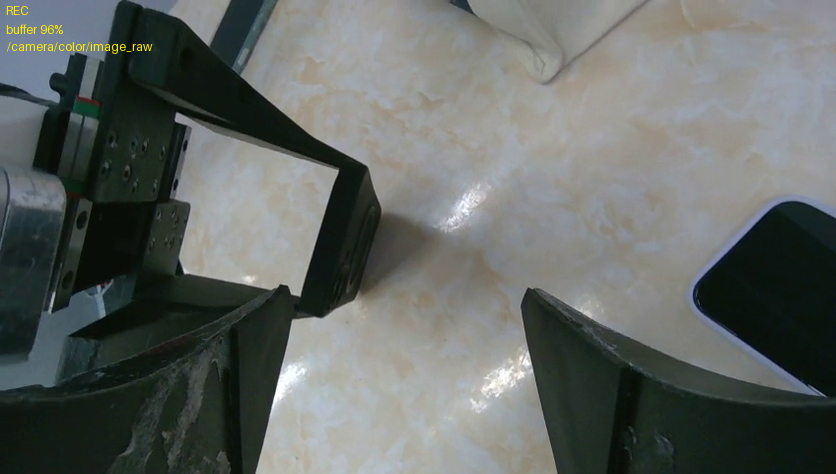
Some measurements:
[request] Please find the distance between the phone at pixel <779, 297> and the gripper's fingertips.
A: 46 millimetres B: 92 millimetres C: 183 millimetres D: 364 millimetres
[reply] C
